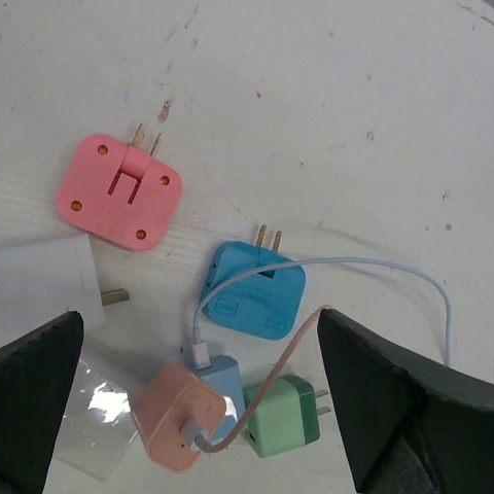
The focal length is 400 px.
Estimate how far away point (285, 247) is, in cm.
28.8
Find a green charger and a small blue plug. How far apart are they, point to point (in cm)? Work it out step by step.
Green charger: at (284, 424), depth: about 25.8 cm
Small blue plug: at (220, 376), depth: about 24.3 cm
Gap in the image plane: about 5.5 cm
Depth gap = 25.8 - 24.3 = 1.5 cm
Straight-line distance = sqrt(gap in the image plane^2 + depth gap^2) = sqrt(5.5^2 + 1.5^2) = 5.7 cm
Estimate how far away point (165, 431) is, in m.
0.189
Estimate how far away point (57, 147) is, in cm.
23.6
